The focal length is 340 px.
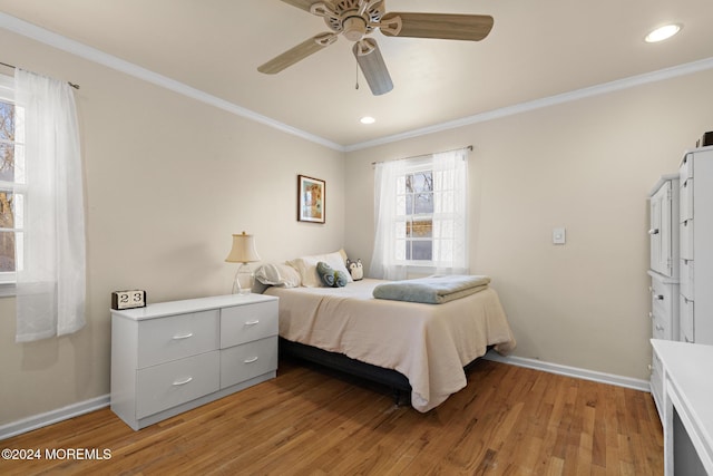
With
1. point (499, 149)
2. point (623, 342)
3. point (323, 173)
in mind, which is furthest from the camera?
point (323, 173)

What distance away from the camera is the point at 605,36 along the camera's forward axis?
211cm

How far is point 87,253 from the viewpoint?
7.51 feet

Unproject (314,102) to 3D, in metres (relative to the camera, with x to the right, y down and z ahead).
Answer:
(-0.39, -1.26, 3.12)

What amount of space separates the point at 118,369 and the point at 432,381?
2051 millimetres

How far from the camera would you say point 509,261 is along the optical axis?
10.6 feet

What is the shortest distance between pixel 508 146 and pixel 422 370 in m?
2.33

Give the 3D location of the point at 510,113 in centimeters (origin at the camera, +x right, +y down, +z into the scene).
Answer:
(148, -120, 324)

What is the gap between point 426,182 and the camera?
3855mm

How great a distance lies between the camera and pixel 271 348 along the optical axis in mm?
2836

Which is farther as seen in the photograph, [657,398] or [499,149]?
[499,149]

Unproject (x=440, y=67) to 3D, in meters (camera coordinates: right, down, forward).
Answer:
(0.62, -1.26, 2.49)

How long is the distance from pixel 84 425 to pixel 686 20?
4348 millimetres

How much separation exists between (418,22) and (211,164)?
2.21 meters

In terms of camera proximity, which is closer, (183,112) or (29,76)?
(29,76)

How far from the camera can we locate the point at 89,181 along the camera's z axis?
2.31 metres

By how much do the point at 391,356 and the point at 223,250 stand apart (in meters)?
1.83

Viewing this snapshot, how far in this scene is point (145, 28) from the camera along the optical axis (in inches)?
81.7

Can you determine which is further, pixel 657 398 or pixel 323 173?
pixel 323 173

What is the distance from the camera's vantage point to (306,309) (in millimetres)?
2896

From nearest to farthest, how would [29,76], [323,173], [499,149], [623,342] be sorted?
[29,76], [623,342], [499,149], [323,173]

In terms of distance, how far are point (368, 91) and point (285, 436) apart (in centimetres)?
264

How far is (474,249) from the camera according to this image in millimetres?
3445
